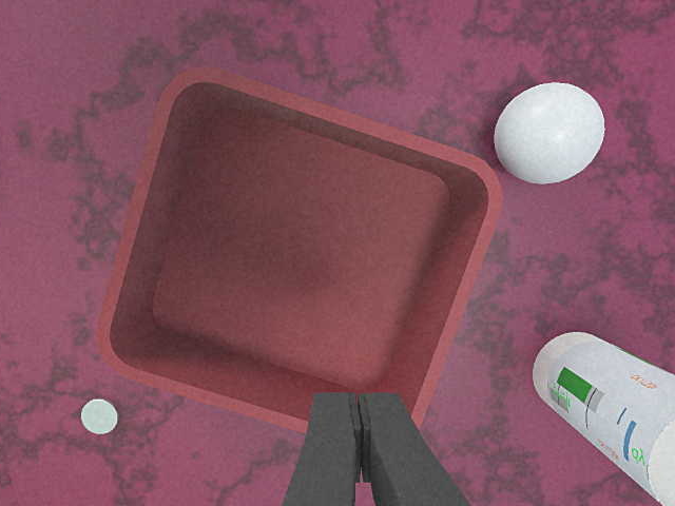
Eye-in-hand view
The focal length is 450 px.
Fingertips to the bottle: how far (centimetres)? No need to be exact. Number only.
11
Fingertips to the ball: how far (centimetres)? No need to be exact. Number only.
14
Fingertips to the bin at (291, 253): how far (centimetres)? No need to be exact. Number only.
11
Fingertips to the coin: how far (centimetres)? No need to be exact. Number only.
17
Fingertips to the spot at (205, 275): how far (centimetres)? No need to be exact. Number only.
12
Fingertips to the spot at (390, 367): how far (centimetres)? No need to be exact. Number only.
11
